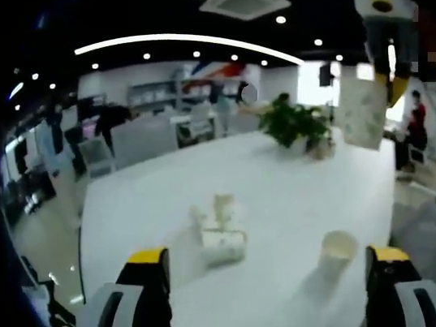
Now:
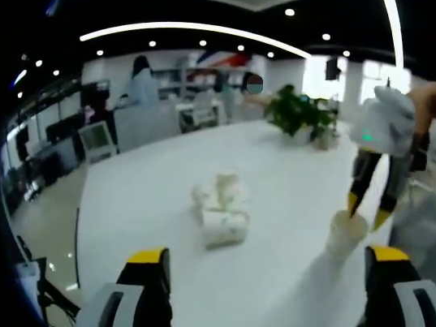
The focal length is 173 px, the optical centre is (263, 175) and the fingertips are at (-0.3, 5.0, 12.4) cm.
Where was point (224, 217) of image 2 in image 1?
[222, 238]
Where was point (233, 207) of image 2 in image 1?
[231, 226]
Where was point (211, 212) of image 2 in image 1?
[210, 232]
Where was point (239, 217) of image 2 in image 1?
[237, 236]
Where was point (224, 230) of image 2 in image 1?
[223, 250]
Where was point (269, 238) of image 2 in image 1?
[267, 255]
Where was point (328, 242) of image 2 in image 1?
[323, 257]
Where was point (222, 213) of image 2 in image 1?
[221, 233]
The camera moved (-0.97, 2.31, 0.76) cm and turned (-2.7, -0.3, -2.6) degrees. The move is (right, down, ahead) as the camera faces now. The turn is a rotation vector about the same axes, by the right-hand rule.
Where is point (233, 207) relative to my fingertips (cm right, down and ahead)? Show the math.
Match in image 1: (231, 226)
Lens distortion: small
Without the rotation = (231, 226) rotated by (2.7, 0.3, 2.6) degrees = (230, 216)
Parallax in y = 216 − 207 = 9 px, too small to triangulate
Estimated depth ≈ 36.9 cm
Right of the camera ≈ -6.6 cm
Down from the camera ≈ 6.9 cm
Offset = (right, down, depth) − fingertips = (-6.6, 6.9, 36.9) − (-0.3, 5.0, 12.4) = (-6.3, 1.9, 24.5) cm
Between the fingers? no
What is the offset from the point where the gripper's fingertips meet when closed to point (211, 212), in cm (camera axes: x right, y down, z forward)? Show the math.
Match in image 1: (210, 232)
Lens distortion: small
Without the rotation = (210, 232) rotated by (2.7, 0.3, 2.6) degrees = (209, 221)
Parallax in y = 221 − 212 = 9 px, too small to triangulate
Estimated depth ≈ 33.9 cm
Right of the camera ≈ -10.7 cm
Down from the camera ≈ 7.5 cm
Offset = (right, down, depth) − fingertips = (-10.7, 7.5, 33.9) − (-0.3, 5.0, 12.4) = (-10.4, 2.5, 21.5) cm
Between the fingers? no
